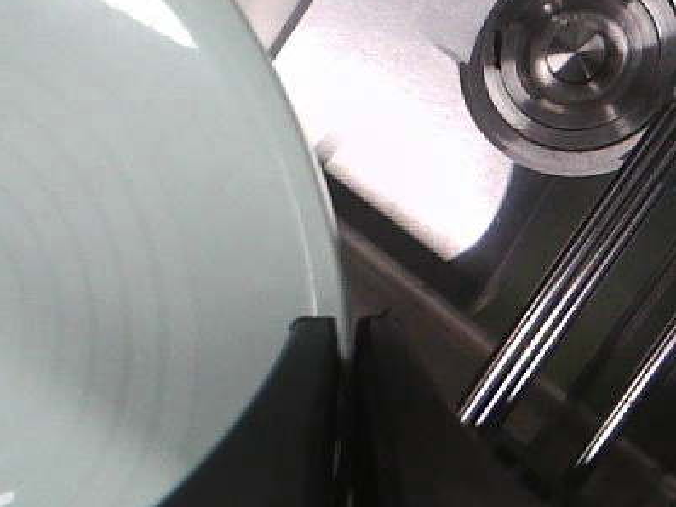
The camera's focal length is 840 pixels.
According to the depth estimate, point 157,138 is 14 centimetres from the camera.
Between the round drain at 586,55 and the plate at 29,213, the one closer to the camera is the plate.
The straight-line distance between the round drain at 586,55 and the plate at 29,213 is 37 centimetres.
